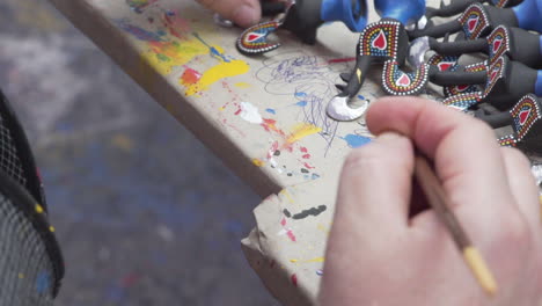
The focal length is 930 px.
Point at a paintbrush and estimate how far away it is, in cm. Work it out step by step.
Pixel: (453, 224)
Edges: (415, 158), (493, 294)
Apparent size = sqrt((493 - 415)**2 + (294 - 158)**2) = 157 px
Physical size ~ 6.5 cm
Distance = focal length * physical size / apparent size = 930 * 6.5 / 157 = 38.5 cm
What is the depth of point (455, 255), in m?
0.379
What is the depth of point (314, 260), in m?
0.545
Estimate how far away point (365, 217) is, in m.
0.399
